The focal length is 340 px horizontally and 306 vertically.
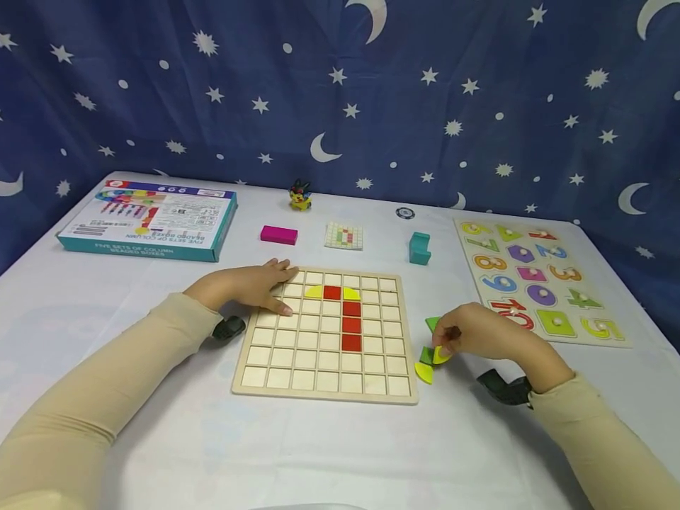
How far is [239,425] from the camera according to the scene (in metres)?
0.364

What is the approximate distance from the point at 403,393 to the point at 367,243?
0.296m

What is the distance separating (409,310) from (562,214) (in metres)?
0.505

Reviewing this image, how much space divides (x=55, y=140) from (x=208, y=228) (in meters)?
0.308

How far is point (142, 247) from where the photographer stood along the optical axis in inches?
19.96

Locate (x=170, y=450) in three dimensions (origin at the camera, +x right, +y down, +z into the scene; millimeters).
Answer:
(-172, 220, 342)

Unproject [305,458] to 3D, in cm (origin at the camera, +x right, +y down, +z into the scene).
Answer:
(-3.5, 23.2, 34.8)

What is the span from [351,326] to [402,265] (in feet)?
0.553

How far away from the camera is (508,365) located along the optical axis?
42.7cm

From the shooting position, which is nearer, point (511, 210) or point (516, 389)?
point (516, 389)

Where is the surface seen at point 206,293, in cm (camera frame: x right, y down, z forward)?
(-14.7, 4.7, 37.1)

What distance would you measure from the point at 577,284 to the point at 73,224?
83.7 cm

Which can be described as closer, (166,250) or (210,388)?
(210,388)

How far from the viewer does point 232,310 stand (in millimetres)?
448

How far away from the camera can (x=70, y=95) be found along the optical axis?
0.545 metres

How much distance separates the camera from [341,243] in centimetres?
60.7

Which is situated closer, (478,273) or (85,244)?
(85,244)

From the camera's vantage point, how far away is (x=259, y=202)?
0.669 m

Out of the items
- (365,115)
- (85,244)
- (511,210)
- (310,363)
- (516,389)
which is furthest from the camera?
(511,210)

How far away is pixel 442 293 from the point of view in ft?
1.798

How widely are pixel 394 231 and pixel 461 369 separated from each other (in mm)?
305

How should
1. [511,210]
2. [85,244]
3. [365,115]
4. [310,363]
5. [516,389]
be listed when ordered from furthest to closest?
[511,210]
[365,115]
[85,244]
[310,363]
[516,389]

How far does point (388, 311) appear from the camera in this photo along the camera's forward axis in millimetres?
504
